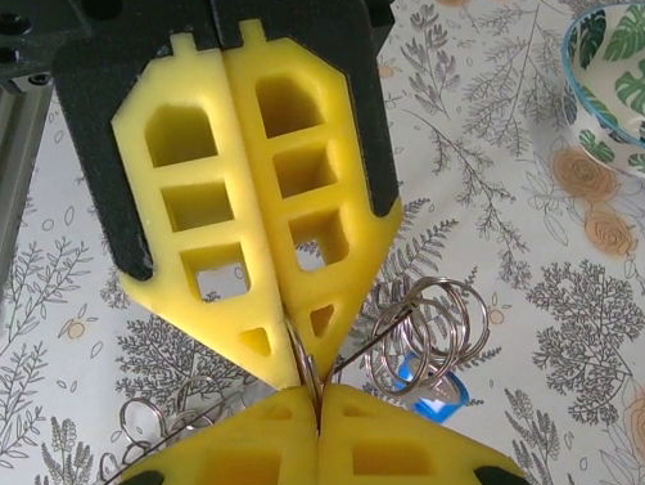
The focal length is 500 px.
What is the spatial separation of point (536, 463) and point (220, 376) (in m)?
0.144

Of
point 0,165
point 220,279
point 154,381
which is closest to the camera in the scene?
point 154,381

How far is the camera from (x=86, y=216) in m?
0.261

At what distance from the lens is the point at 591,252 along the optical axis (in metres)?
0.277

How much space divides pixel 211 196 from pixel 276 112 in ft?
0.063

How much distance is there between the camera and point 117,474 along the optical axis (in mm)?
206

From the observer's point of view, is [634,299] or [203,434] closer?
[203,434]

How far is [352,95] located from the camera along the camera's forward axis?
0.085m

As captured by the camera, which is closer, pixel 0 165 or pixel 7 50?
pixel 7 50

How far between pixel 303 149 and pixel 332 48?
0.058 ft

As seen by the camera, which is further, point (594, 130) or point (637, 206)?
point (637, 206)

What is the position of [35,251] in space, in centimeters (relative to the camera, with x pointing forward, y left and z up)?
(25.0, 14.6, -0.5)

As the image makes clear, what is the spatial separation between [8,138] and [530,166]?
1.016 ft

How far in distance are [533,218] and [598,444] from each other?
118 millimetres

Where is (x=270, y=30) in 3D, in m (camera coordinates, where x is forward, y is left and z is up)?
(0.080, 0.008, 0.035)

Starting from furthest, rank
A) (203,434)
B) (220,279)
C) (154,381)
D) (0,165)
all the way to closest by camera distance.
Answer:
(0,165) → (220,279) → (154,381) → (203,434)

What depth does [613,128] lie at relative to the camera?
0.820 ft

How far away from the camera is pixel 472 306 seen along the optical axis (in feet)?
0.840

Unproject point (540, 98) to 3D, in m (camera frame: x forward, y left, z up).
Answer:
(0.331, -0.144, 0.096)

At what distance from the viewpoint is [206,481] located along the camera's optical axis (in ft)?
0.223

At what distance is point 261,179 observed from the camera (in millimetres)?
84

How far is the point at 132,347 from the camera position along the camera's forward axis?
23.1 cm

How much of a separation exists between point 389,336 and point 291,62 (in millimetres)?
181
